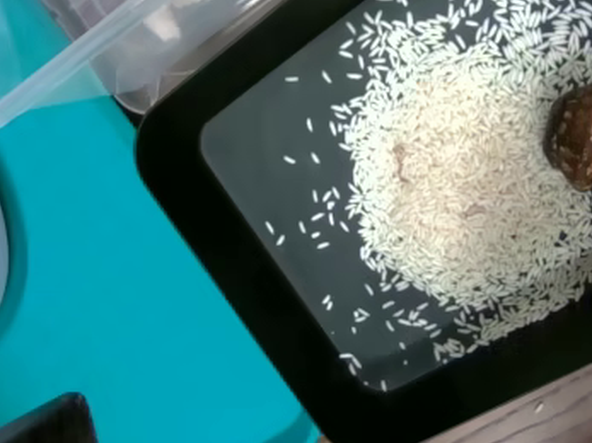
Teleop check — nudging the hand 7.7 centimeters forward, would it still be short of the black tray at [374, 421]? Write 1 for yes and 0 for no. 1
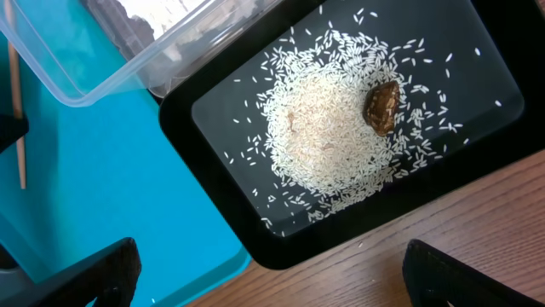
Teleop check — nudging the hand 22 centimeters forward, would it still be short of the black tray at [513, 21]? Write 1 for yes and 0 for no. 0
